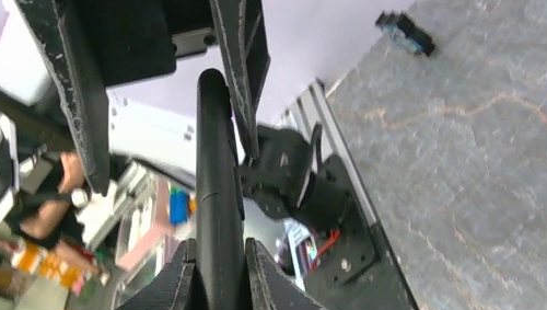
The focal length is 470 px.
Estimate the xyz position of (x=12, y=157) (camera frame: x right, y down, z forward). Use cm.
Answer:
(-40.7, 0.3, 70.1)

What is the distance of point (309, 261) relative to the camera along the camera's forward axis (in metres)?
0.584

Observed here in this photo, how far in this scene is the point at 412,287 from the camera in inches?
17.55

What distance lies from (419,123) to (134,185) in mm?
947

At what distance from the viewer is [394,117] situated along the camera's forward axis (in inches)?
23.96

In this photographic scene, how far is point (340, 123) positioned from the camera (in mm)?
697

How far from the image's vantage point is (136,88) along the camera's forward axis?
0.786 m

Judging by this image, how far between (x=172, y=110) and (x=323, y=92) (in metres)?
0.259

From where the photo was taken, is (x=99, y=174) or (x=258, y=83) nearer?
(x=99, y=174)

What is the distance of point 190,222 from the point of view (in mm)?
907

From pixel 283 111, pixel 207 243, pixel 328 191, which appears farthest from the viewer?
pixel 283 111

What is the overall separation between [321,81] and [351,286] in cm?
41.7

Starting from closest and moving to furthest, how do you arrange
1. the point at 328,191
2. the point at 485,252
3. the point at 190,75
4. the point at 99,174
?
the point at 99,174 → the point at 485,252 → the point at 328,191 → the point at 190,75

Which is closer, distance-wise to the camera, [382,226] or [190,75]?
[382,226]

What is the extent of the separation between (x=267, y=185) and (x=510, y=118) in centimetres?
23.7

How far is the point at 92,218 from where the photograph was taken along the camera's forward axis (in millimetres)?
1455

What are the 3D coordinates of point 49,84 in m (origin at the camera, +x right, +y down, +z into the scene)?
(-0.233, -0.073, 0.476)

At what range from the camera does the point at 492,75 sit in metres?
0.518

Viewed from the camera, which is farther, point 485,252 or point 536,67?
point 536,67

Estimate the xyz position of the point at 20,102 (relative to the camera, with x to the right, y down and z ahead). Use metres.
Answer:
(-0.270, -0.056, 0.484)

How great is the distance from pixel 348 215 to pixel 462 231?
0.482 ft

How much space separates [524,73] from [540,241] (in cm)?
18.1

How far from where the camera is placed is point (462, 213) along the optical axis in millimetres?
452
